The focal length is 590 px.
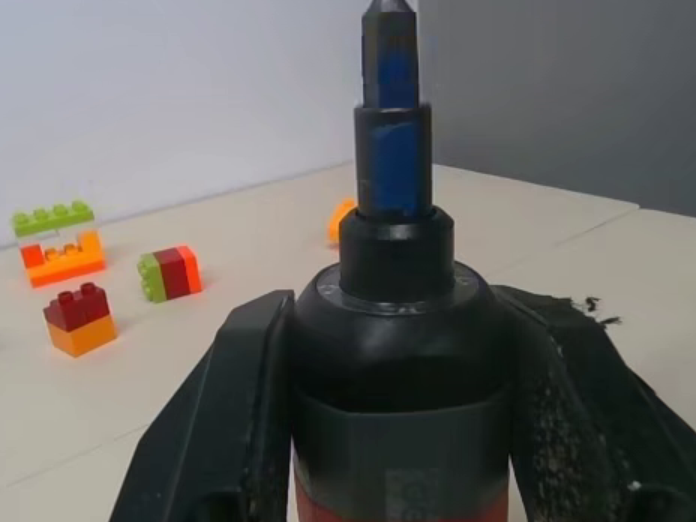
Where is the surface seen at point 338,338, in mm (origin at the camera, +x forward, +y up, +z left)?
(78, -10, 1)

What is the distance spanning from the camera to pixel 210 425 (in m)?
0.06

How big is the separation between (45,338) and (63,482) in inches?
6.23

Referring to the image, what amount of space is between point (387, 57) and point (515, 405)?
51 mm

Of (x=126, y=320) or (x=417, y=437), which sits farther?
(x=126, y=320)

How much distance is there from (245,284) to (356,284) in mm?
395

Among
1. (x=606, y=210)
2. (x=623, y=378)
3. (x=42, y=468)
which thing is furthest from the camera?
(x=606, y=210)

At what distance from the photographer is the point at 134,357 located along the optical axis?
369mm

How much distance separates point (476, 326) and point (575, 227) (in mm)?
509

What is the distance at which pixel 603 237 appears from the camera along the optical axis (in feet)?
1.70

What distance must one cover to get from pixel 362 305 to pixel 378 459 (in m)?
0.02

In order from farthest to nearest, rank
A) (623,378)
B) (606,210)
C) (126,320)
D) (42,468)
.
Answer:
(606,210) → (126,320) → (42,468) → (623,378)

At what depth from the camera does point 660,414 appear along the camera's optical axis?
0.211ft

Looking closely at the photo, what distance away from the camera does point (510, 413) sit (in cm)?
8.3

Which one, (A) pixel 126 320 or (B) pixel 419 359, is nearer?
(B) pixel 419 359

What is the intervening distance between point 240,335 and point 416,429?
2.6 centimetres

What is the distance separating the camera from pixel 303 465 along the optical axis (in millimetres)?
87

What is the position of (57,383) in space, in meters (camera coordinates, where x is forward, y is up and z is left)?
(0.347, -0.072, 0.172)

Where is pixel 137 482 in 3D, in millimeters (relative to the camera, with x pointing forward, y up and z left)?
(61, -23, 22)

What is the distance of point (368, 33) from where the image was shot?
80 millimetres

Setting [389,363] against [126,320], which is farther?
[126,320]

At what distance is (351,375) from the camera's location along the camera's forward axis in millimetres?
77

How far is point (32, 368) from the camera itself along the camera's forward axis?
36.3cm
